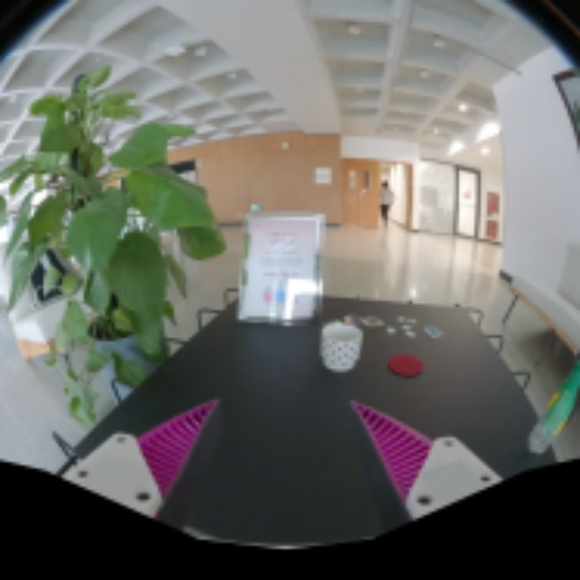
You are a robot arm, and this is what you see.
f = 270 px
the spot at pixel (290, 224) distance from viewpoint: 2.7 feet
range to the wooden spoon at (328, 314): wooden spoon not found
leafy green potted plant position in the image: (100, 221)
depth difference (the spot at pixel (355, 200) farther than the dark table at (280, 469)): 23.0 feet
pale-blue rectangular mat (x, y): no pale-blue rectangular mat in view
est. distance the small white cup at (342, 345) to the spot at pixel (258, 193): 25.3 feet
